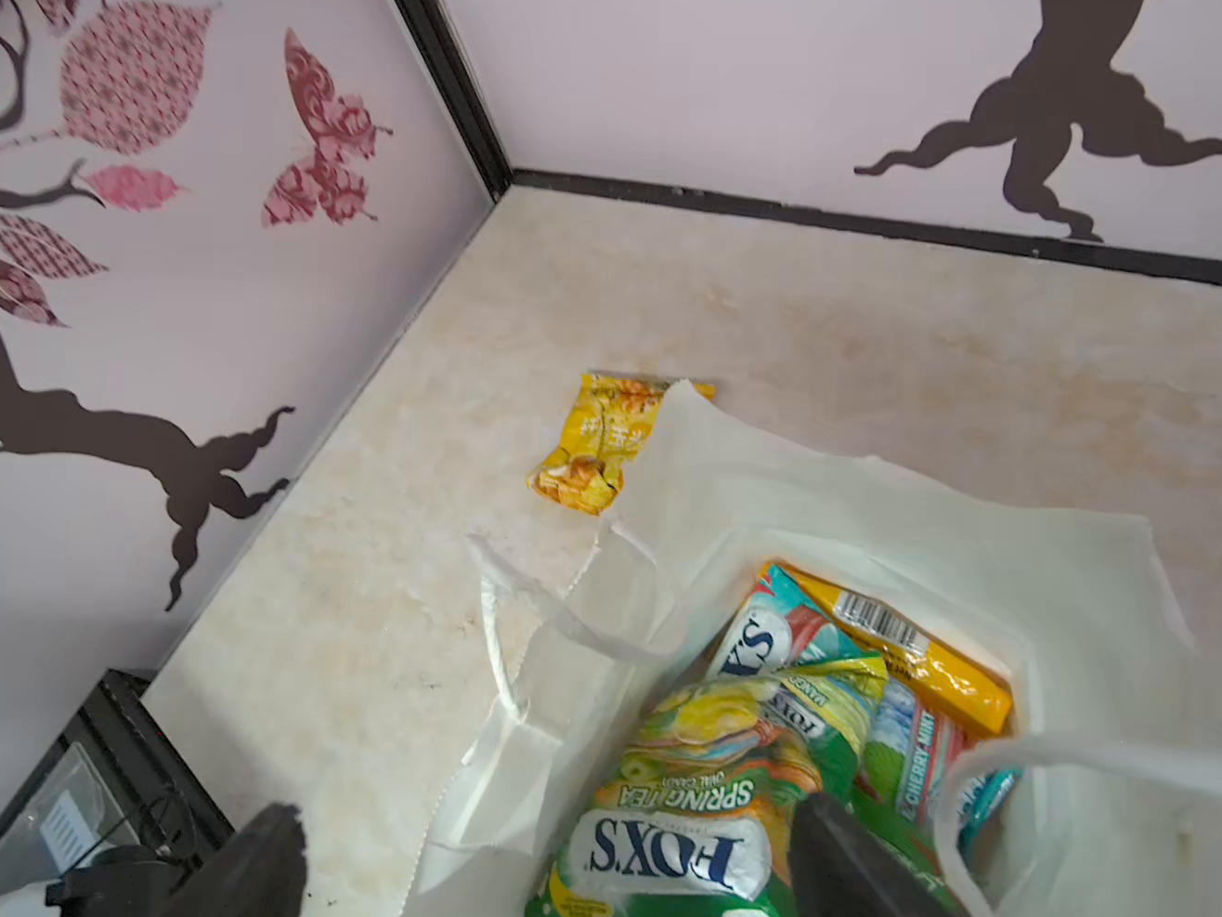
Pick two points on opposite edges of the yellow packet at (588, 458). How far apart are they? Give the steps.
Actual size ≈ 12.9 cm
Endpoints: (564, 506), (631, 377)
Size in the image = sqrt((631 - 564)^2 + (506 - 377)^2) = 145 px
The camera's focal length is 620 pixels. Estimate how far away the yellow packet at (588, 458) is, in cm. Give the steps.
Depth = focal length * actual size / size in the image = 620 * 12.9 / 145 = 55.2 cm
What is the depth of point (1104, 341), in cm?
45.2
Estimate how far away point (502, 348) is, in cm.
68.0
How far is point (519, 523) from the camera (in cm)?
56.6
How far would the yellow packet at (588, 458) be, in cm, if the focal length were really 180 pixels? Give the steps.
Depth = focal length * actual size / size in the image = 180 * 12.9 / 145 = 16.0 cm
